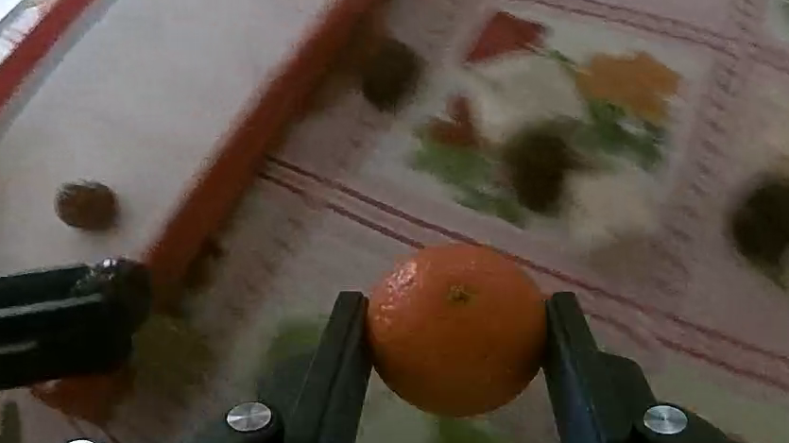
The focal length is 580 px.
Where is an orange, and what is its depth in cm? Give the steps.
Position in the image: (456, 323)
Opposite edges: (368, 330), (545, 330)
Size in the image = 545 - 368 = 177 px
Actual size ≈ 3.4 cm
Depth = focal length · actual size / size in the image = 580 · 3.4 / 177 = 11.1 cm
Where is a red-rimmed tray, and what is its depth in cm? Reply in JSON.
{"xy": [162, 76], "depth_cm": 26.0}
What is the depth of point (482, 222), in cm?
18.9
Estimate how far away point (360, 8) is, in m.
0.240
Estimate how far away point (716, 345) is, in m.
0.151
